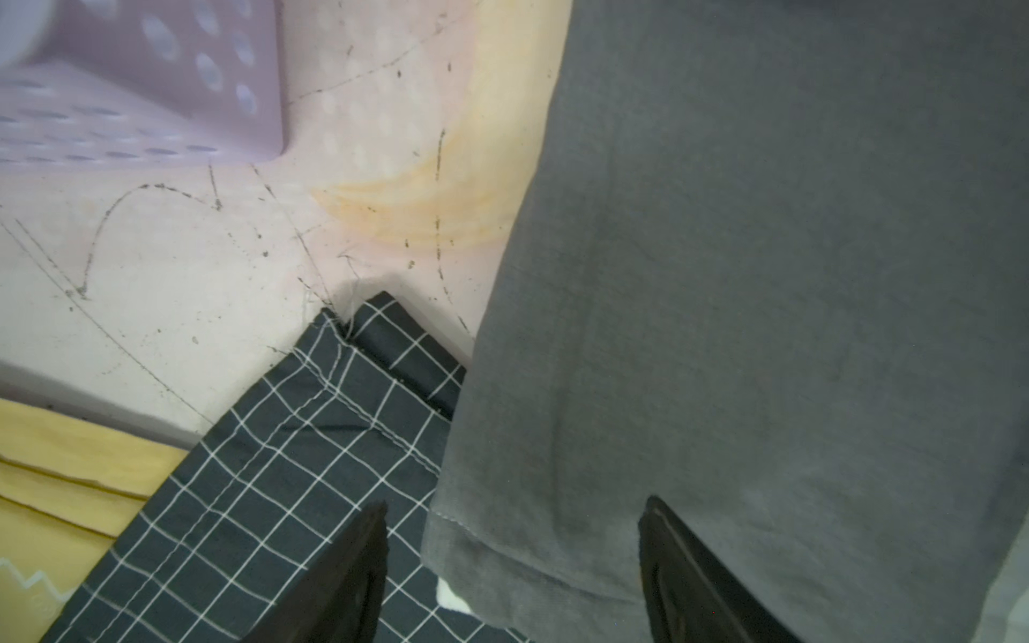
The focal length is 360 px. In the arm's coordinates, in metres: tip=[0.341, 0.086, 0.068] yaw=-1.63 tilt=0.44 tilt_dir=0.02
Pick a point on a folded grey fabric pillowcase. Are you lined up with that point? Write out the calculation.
Folded grey fabric pillowcase: pixel (780, 279)
Going straight down, the gripper lands at: (515, 458)
Offset right in the image ~ 0.092 m
Offset up in the image ~ 0.063 m
Image right, in the arm's axes = (cos(yaw), sin(yaw)) = (cos(-1.63), sin(-1.63)) = (-0.059, -0.998)
Image up, in the arm's axes = (-sin(yaw), cos(yaw)) = (0.998, -0.059)
Move = offset right * image right + offset up * image up = 0.092 * (-0.059, -0.998) + 0.063 * (0.998, -0.059) = (0.057, -0.096) m
New position = tip + move = (0.341, 0.086) + (0.057, -0.096) = (0.398, -0.010) m
Distance to move = sqrt(0.057**2 + (-0.096)**2) = 0.112 m
Lined up (within 0.02 m)? 0.112 >= 0.02, so no
